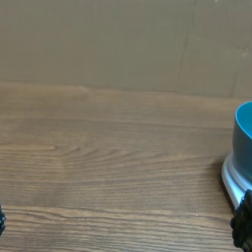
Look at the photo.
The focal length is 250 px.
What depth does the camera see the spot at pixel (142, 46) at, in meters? ~0.576 meters
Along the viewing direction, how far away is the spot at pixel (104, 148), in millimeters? ~406 millimeters
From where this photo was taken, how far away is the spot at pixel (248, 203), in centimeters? ~9.3 centimeters
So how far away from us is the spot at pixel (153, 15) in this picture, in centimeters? ~54.1 centimeters
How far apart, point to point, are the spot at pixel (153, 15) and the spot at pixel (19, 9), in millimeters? ~294 millimeters
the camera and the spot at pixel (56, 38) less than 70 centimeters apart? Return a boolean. true
